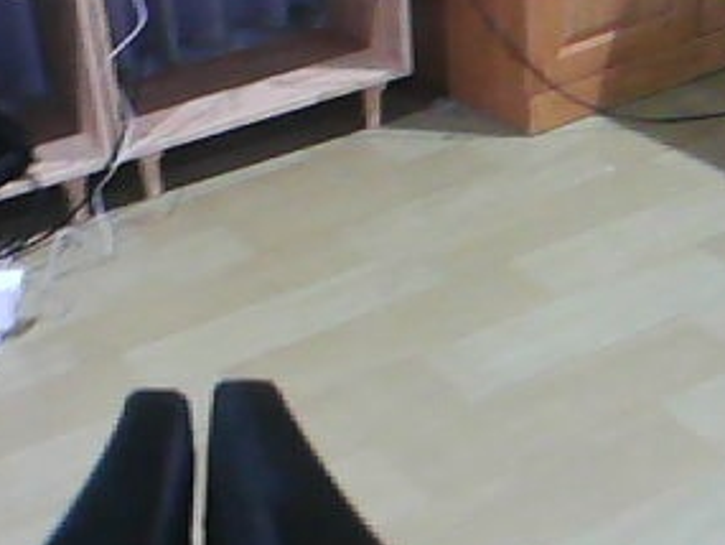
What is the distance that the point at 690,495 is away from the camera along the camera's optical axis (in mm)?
1491

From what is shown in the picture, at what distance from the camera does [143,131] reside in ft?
6.983

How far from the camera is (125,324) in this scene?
183.6 cm

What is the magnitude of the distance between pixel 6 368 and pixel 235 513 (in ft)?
5.681

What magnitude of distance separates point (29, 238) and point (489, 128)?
851mm

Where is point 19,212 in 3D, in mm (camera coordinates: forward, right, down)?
(2106, -585, -99)

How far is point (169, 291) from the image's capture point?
190.7 centimetres

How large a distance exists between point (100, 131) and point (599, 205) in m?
0.810

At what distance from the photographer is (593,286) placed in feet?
6.113

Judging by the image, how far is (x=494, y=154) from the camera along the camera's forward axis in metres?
2.235

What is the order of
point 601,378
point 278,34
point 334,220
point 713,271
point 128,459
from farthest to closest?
1. point 278,34
2. point 334,220
3. point 713,271
4. point 601,378
5. point 128,459

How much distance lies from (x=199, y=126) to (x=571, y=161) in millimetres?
631

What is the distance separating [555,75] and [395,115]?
31.1cm

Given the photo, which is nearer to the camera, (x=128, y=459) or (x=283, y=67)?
(x=128, y=459)

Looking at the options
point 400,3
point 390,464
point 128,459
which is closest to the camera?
point 128,459

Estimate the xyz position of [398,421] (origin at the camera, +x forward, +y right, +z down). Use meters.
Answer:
(1.621, 0.042, 0.185)

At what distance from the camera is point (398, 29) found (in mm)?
2281

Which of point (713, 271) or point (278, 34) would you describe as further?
point (278, 34)

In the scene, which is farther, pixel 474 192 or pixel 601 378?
pixel 474 192

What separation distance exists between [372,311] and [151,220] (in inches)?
18.61

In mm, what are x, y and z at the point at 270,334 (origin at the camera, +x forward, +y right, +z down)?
(1792, -129, 89)

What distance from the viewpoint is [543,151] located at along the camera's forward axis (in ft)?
7.295

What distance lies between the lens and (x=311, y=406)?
1654 mm
